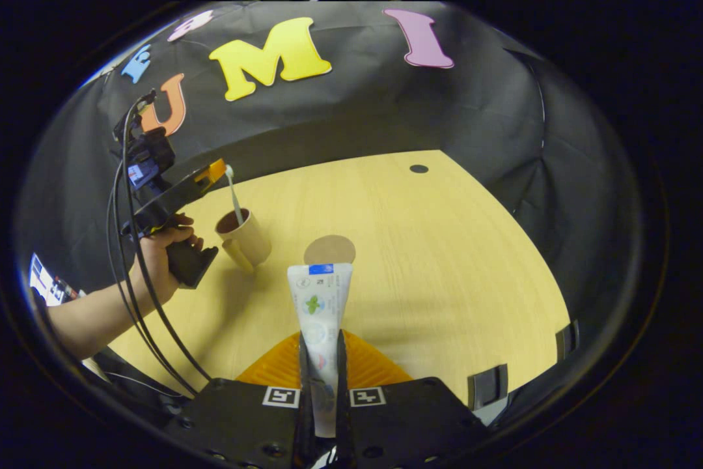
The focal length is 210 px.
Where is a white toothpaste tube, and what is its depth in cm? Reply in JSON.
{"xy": [320, 306], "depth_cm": 13.0}
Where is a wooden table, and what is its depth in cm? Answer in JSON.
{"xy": [429, 261], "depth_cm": 30.3}
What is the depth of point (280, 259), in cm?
37.3
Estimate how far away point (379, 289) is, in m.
0.287
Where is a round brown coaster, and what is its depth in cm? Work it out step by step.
Pixel: (329, 250)
Opposite edges: (306, 249), (354, 248)
Size in the image = √((354 − 306)² + (249 − 248)²) = 48 px
Actual size ≈ 8.7 cm
Depth = focal length × actual size / size in the image = 210 × 8.7 / 48 = 38.1 cm
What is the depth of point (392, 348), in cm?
21.9
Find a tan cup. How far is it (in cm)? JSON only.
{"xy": [248, 240], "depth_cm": 33.2}
